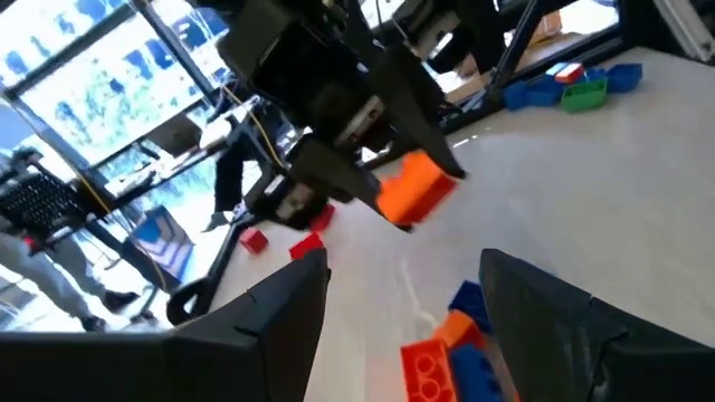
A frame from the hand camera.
If the blue brick at x=477, y=384 were picked up and set down at the red block at x=254, y=240, it would have traveled across the image to the left.
The orange block at x=413, y=193 sits, compared with the red block at x=254, y=240, to the right in the photo.
The blue brick at x=477, y=384 is the target; the vertical direction the orange block at x=413, y=193 needs to travel in the image is down.
In image terms, the vertical direction the blue brick at x=477, y=384 must move to reach the red block at x=254, y=240 is up.
depth from camera, the red block at x=254, y=240 vs the orange block at x=413, y=193: farther
